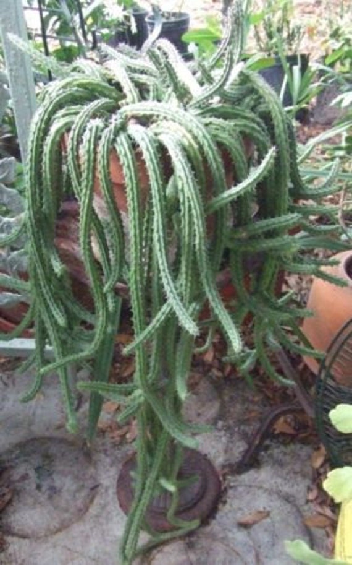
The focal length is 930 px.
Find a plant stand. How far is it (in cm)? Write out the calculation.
Location: (189, 495)
Edges: (118, 500), (220, 486)
Span in the image = sqrt((220 - 118)^2 + (500 - 486)^2) = 103 px
Real span ≈ 20.6 cm
Distance = focal length * real span / span in the image = 930 * 20.6 / 103 = 186.0 cm
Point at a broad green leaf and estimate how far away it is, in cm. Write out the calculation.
Location: (309, 554)
Edges: (284, 546), (347, 564)
Span in the image = sqrt((347 - 284)^2 + (564 - 546)^2) = 66 px
Real span ≈ 9.1 cm
Distance = focal length * real span / span in the image = 930 * 9.1 / 66 = 128.2 cm
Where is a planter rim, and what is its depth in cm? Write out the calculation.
Location: (170, 20)
Edges: (146, 19), (189, 16)
Span in the image = sqrt((189 - 146)^2 + (19 - 16)^2) = 43 px
Real span ≈ 15.5 cm
Distance = focal length * real span / span in the image = 930 * 15.5 / 43 = 335.2 cm
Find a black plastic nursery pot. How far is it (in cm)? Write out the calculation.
Location: (279, 75)
Edges: (276, 93), (293, 55)
Span in the image = sqrt((293 - 276)^2 + (93 - 55)^2) = 42 px
Real span ≈ 13.4 cm
Distance = focal length * real span / span in the image = 930 * 13.4 / 42 = 296.7 cm
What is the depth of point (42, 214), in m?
1.538
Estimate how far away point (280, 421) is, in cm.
202.6
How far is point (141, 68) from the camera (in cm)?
156.9
